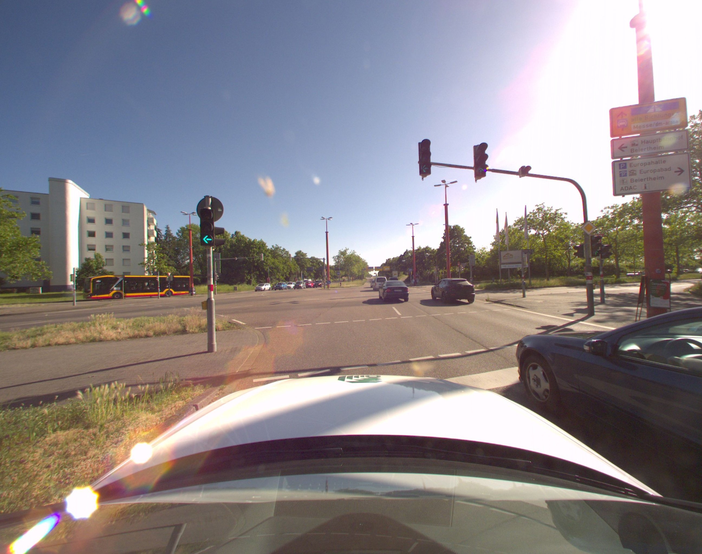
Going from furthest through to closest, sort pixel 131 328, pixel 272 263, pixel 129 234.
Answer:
pixel 272 263
pixel 129 234
pixel 131 328

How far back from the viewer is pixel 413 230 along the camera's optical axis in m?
54.1

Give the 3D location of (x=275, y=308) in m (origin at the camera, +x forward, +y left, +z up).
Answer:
(14.71, 4.53, -1.84)

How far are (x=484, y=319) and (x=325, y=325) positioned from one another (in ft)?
18.9

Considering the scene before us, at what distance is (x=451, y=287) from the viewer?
604 inches

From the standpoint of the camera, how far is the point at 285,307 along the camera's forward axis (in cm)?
1526

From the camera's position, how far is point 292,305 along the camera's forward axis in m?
16.3

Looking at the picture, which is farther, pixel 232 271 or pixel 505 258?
pixel 232 271

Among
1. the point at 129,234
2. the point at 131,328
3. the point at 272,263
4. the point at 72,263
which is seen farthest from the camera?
the point at 272,263

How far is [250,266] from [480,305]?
191 ft

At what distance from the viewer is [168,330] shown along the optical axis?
8424 mm

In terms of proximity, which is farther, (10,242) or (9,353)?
(10,242)

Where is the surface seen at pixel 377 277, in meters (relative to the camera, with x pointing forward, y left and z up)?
(34.17, -2.88, -0.33)

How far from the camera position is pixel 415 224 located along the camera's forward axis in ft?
176

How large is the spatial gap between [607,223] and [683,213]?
16508mm

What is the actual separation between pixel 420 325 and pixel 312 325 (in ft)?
12.0

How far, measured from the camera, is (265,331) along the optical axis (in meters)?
8.24

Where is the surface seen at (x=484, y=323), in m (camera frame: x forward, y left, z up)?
(8.85, -4.32, -1.60)

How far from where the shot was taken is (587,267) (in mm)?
64178

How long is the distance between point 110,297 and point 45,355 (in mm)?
37534

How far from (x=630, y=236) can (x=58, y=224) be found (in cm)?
9527

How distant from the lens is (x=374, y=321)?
9727mm

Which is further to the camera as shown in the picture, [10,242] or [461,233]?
[461,233]
